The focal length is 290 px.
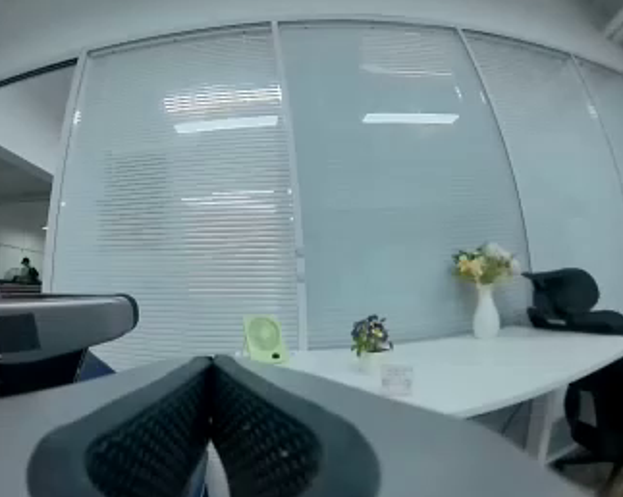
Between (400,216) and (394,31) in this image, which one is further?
(394,31)

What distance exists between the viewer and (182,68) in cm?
118.3

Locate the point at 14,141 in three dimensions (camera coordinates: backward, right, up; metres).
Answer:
(-1.326, -2.155, 0.790)

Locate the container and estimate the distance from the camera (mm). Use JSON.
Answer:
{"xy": [400, 380], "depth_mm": 643}

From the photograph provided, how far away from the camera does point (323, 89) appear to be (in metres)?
1.271

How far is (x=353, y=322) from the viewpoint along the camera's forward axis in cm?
116.0

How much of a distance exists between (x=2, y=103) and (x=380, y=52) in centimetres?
247.4

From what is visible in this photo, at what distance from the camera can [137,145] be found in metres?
1.092

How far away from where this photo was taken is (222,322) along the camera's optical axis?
106.4 cm

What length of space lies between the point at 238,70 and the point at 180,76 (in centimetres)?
29.3

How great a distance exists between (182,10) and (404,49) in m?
1.230

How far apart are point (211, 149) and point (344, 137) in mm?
582

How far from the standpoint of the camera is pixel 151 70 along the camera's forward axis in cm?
115.4

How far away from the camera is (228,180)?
114.3 centimetres

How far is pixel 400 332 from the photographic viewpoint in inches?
46.85

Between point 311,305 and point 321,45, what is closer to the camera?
point 311,305

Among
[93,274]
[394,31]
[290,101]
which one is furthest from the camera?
[394,31]

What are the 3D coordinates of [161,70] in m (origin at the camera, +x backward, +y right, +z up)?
(-1.163, -0.705, 0.910)
